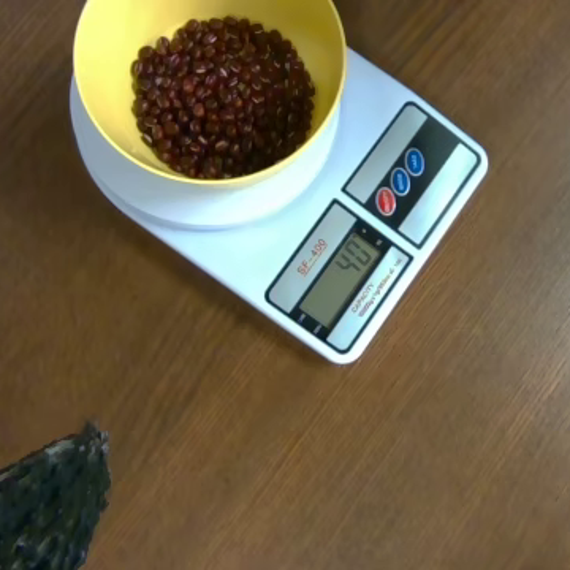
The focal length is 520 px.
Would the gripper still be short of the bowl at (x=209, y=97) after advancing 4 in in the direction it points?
yes
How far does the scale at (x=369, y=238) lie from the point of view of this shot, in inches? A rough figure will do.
11 in
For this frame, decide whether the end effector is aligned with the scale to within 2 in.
yes
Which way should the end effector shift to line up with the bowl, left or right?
left
